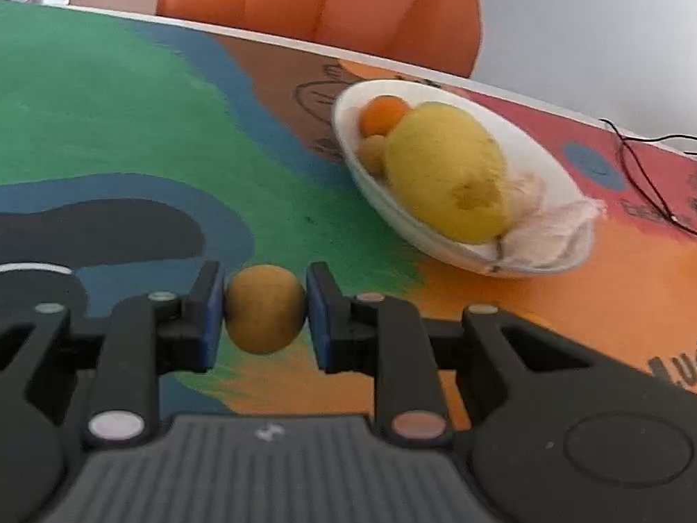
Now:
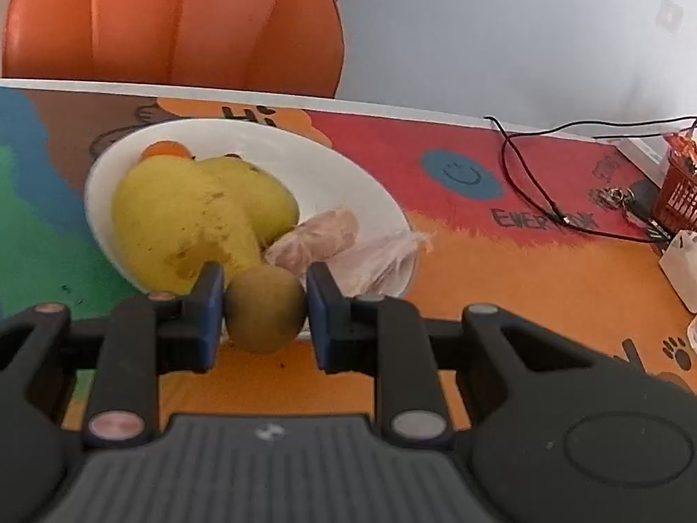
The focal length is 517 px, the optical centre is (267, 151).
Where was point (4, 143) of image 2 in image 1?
[210, 80]
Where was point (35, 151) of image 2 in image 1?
[243, 92]
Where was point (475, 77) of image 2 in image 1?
[572, 82]
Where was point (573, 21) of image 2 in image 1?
[672, 41]
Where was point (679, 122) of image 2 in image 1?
out of view
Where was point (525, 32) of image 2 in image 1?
[625, 46]
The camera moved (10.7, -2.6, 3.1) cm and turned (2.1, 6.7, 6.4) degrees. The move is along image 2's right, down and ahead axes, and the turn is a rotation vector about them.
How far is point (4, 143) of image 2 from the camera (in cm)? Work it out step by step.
Match in image 1: (210, 80)
Lens distortion: too large to triangulate
Depth by eye ≈ 36.2 cm
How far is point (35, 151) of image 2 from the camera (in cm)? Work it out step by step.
Match in image 1: (243, 92)
Lens distortion: too large to triangulate
Depth by eye ≈ 36.4 cm
